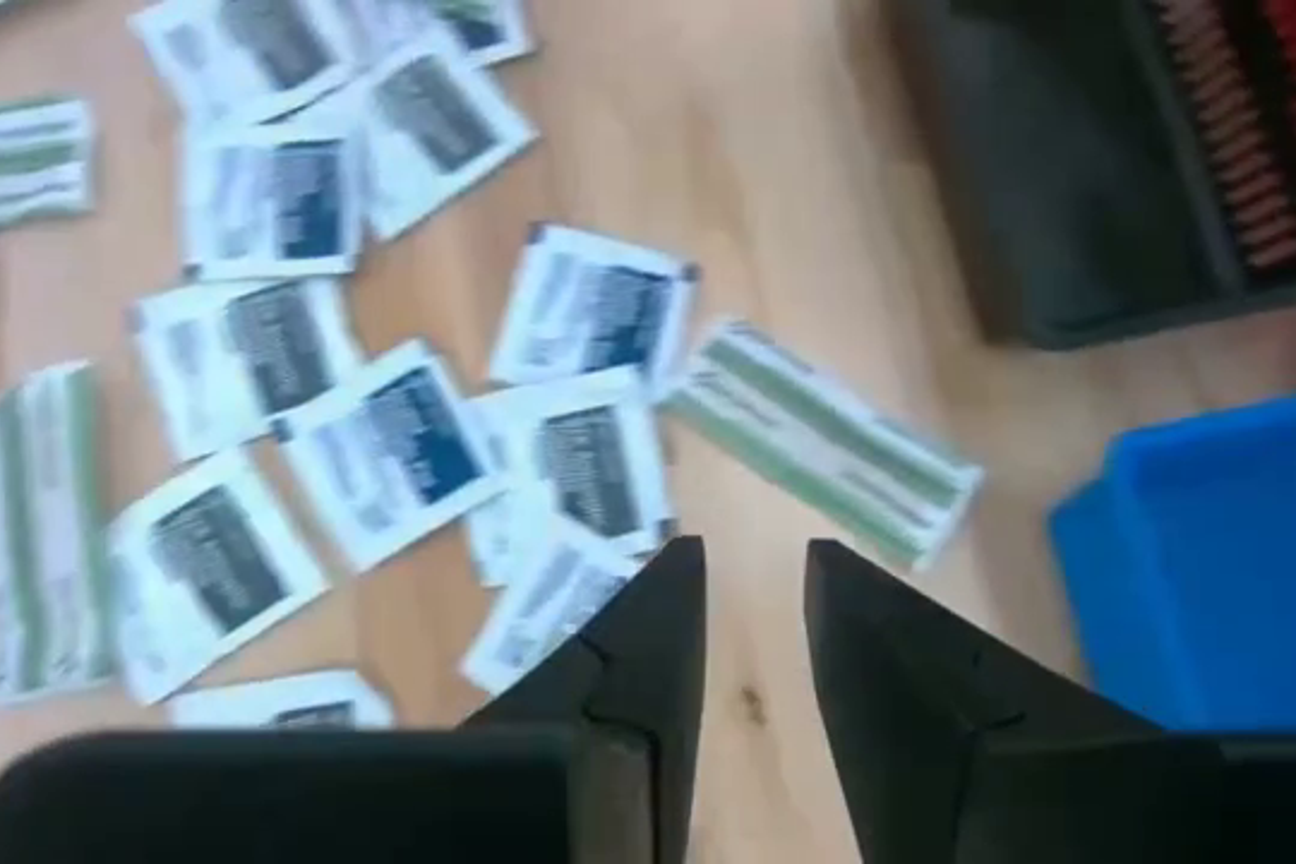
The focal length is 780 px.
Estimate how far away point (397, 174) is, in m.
0.234
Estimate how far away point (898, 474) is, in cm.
22.5
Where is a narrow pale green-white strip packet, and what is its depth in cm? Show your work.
Location: (34, 433)
Endpoints: (29, 378), (52, 692)
Apparent span = √((52 − 29)² + (692 − 378)²) = 315 px
Physical span ≈ 8.7 cm
Depth = focal length × physical span ÷ apparent span = 780 × 8.7 ÷ 315 = 21.5 cm
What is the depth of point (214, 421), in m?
0.218
